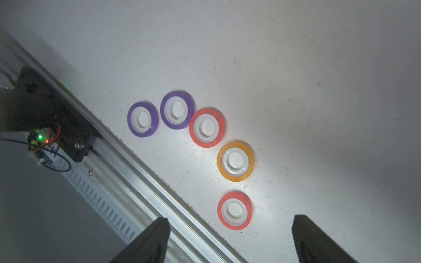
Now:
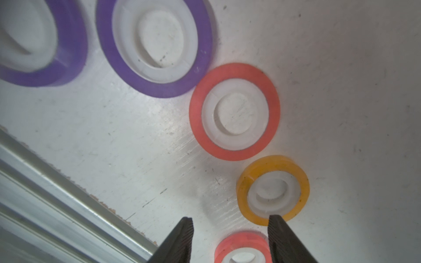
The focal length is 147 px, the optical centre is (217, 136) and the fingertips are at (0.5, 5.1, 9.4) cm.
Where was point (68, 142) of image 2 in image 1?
[153, 156]
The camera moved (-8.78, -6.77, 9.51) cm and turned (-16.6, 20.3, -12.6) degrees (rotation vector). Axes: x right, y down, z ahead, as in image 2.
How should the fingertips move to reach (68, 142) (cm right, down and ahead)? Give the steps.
Match in image 1: (153, 156)
Lens distortion: small
With the camera's turn undone = (153, 156) rotated by (16.6, -20.3, 12.6) degrees = (75, 87)
Disparity in y = 87 − 142 = -55 px
Pixels from centre = 87 − 136 = -49 px
Depth = (focal length × move down − pixels from centre × move ahead) ÷ disparity = (147 × (-6.77) − (-49) × 9.51) ÷ (-55) = (-995.19 − (-465.99)) ÷ (-55) = -529.2 ÷ (-55) = 9.6 cm
Right of the camera = (x − centre x) × depth ÷ focal length = (68 − 217) × 9.6 ÷ 147 = -9.7 cm
Down from the camera = (y − centre y) × depth ÷ focal length = (142 − 136) × 9.6 ÷ 147 = 0.4 cm
Offset = (right, down, depth) − fingertips = (-9.7, 0.4, 9.6) − (0.5, 5.1, 9.4) = (-10.2, -4.7, 0.2) cm
Between the fingers? no
